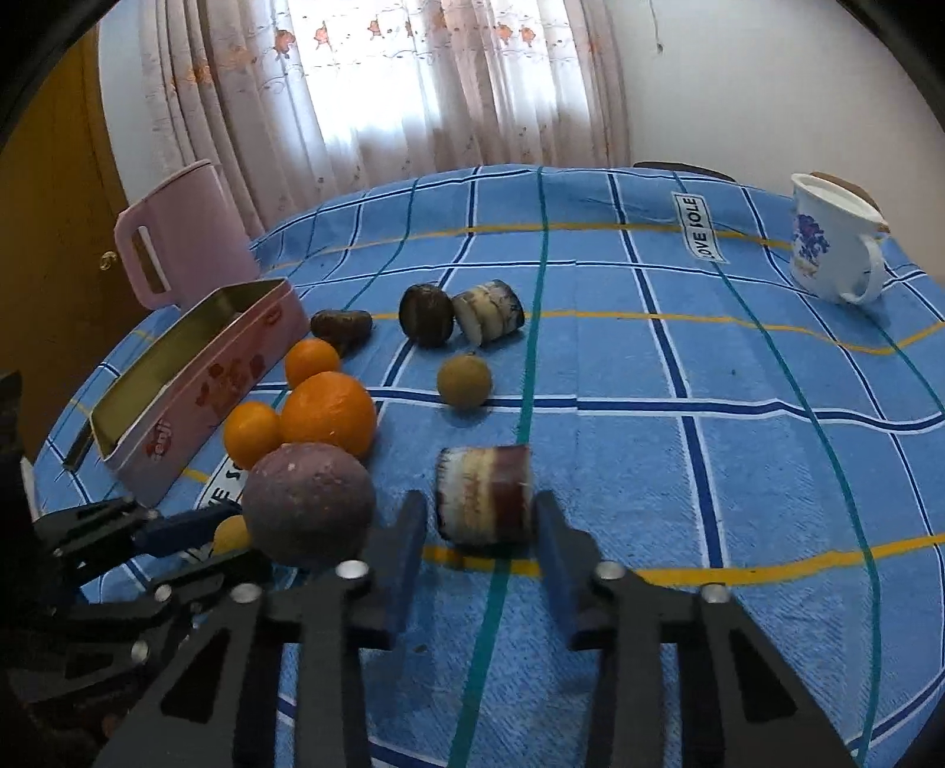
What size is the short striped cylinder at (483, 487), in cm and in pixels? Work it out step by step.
True span ≈ 3.3 cm
Opposite edges: (482, 448), (485, 547)
Span in pixels = √((485 - 482)² + (547 - 448)²) = 99 px
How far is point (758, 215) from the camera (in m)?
0.25
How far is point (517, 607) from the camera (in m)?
0.10
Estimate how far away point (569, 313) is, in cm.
21.8
